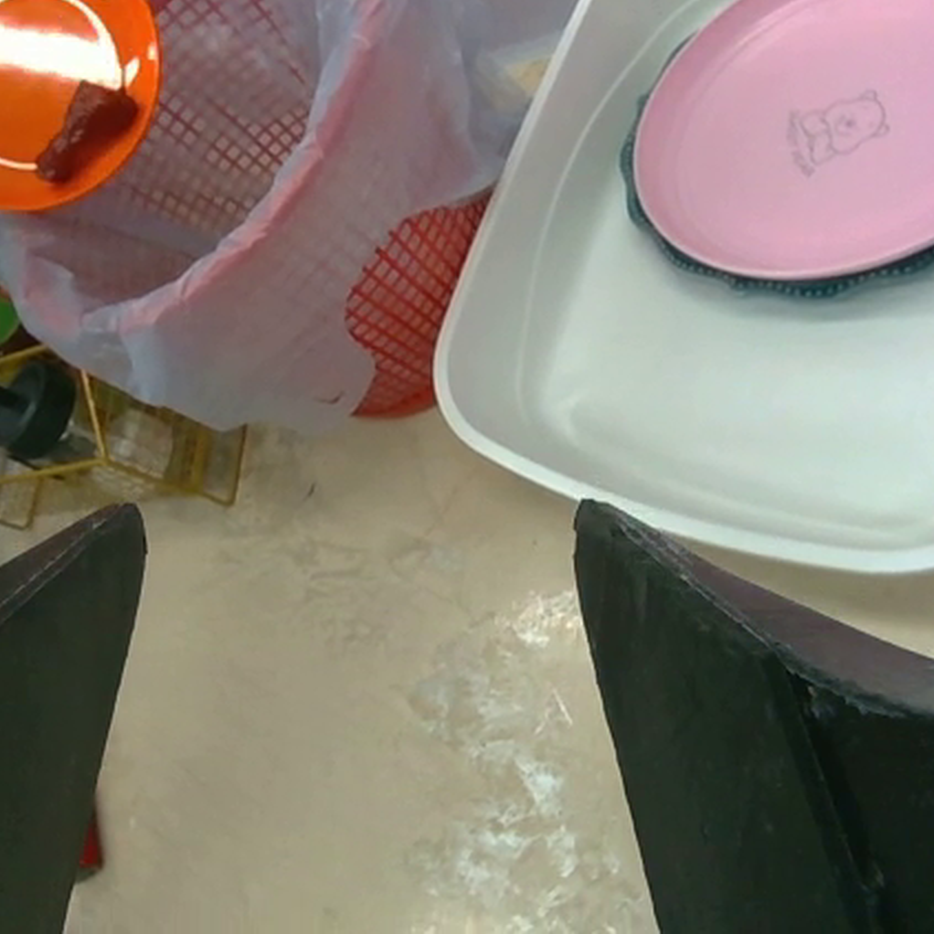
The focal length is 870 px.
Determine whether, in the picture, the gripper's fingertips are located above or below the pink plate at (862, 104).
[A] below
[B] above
A
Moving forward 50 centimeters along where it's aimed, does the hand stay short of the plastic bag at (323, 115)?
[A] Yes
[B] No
B
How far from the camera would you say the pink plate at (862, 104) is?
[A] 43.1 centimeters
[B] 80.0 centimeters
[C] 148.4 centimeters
A
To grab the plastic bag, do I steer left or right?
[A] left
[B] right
A
